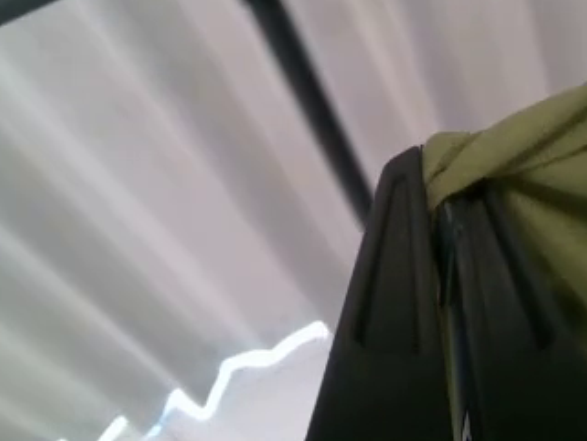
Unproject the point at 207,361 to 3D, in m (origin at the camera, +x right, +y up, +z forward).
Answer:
(-0.210, -0.351, 1.564)

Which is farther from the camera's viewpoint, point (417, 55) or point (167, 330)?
point (167, 330)

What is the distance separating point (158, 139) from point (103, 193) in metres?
0.17

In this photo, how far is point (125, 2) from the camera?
94.4cm

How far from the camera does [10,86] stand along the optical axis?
102.3 centimetres

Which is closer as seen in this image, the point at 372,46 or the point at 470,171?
the point at 470,171

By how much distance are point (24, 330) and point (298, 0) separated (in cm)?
91.4

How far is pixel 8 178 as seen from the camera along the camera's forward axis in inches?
44.56

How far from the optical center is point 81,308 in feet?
4.45

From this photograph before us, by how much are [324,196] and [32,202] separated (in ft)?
1.83

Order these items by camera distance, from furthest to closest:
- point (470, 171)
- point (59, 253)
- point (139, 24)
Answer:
point (59, 253) > point (139, 24) > point (470, 171)

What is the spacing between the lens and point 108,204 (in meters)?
1.20

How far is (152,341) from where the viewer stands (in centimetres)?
146.3

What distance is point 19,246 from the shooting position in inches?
48.27

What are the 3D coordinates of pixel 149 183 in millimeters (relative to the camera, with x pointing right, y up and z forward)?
(-271, 72, 1181)

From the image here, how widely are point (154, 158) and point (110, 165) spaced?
0.08 metres

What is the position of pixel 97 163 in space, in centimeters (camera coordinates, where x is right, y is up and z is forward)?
(-35.1, 10.5, 113.7)

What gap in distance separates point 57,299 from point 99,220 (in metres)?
0.22

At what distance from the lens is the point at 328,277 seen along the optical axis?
142.7 cm

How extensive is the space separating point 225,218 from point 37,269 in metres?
0.38

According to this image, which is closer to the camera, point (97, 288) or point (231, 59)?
point (231, 59)

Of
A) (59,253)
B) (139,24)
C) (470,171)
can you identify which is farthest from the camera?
(59,253)

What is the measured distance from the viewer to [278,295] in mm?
1434
